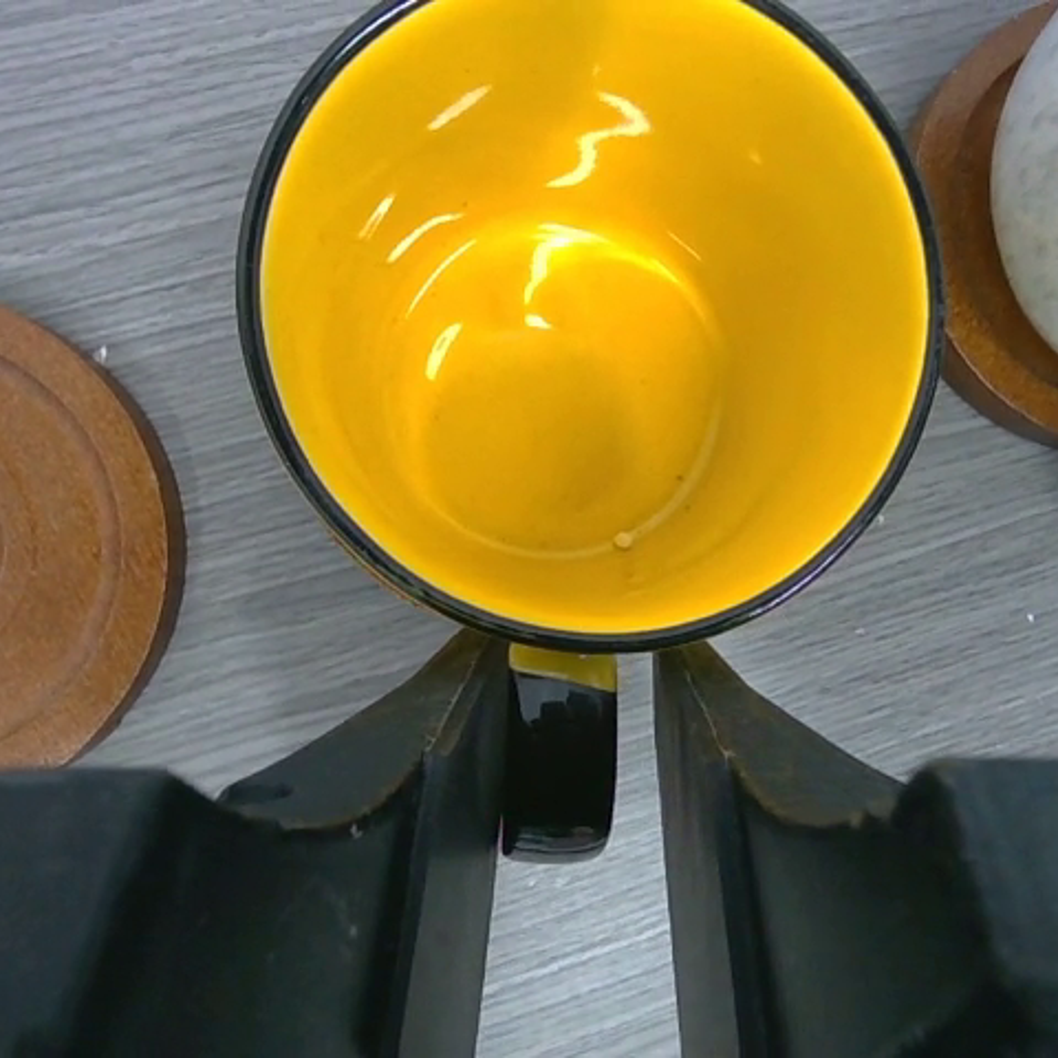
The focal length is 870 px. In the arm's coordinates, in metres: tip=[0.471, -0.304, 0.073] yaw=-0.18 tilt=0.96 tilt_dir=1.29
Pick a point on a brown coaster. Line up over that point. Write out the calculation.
Brown coaster: at (34, 527)
Where the gripper would land: (578, 630)
Gap right in the picture ≈ -0.108 m
Gap up in the picture ≈ 0.018 m
Picture right, in the arm's axes = (cos(yaw), sin(yaw)) = (cos(-0.18), sin(-0.18)) = (0.984, -0.179)
Picture up, in the arm's axes = (-sin(yaw), cos(yaw)) = (0.179, 0.984)
Move = gap right · picture right + gap up · picture up = -0.108 · (0.984, -0.179) + 0.018 · (0.179, 0.984) = (-0.103, 0.037) m
Target = tip + move = (0.471, -0.304) + (-0.103, 0.037) = (0.368, -0.267) m
Length of the move = √((-0.103)² + 0.037²) = 0.109 m
Lined up already (within 0.02 m)? 0.109 ≥ 0.02, so no
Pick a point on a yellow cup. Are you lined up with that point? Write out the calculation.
Yellow cup: at (587, 263)
Where the gripper would land: (578, 630)
Gap right in the picture ≈ 0.001 m
Gap up in the picture ≈ 0.065 m
Picture right, in the arm's axes = (cos(yaw), sin(yaw)) = (cos(-0.18), sin(-0.18)) = (0.984, -0.179)
Picture up, in the arm's axes = (-sin(yaw), cos(yaw)) = (0.179, 0.984)
Move = gap right · picture right + gap up · picture up = 0.001 · (0.984, -0.179) + 0.065 · (0.179, 0.984) = (0.013, 0.064) m
Target = tip + move = (0.471, -0.304) + (0.013, 0.064) = (0.484, -0.240) m
Length of the move = √(0.013² + 0.064²) = 0.065 m
Lined up (within 0.02 m)? 0.065 ≥ 0.02, so no
